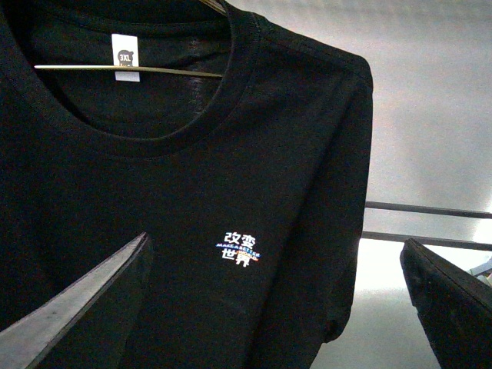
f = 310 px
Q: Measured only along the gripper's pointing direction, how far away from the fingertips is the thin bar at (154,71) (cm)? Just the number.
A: 16.6
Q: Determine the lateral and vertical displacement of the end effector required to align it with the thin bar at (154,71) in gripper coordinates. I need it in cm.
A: left: 7.9, up: 2.8
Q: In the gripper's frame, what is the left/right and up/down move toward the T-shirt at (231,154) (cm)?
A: left: 2.2, down: 3.4
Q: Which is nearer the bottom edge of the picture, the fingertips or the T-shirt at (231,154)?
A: the fingertips
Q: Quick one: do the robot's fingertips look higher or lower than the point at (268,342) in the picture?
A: higher
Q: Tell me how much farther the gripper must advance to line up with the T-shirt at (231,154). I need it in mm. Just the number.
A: 153
